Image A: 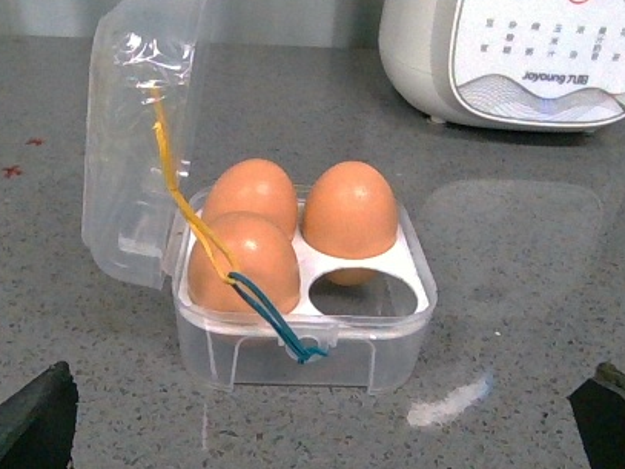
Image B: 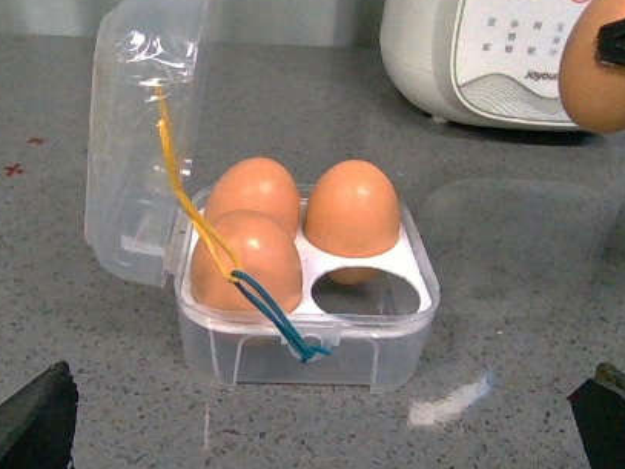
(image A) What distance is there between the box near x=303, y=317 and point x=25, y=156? about 27 cm
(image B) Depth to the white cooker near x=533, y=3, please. about 42 cm
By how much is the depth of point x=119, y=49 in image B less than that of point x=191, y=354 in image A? 6 cm
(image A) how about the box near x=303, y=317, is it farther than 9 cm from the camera yes
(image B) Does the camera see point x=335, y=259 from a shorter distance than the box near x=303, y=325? no
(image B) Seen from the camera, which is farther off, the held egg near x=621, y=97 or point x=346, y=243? point x=346, y=243
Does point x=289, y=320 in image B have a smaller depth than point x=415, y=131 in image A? yes
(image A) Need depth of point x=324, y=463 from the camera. about 21 cm
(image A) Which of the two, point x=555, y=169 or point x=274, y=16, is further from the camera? point x=274, y=16
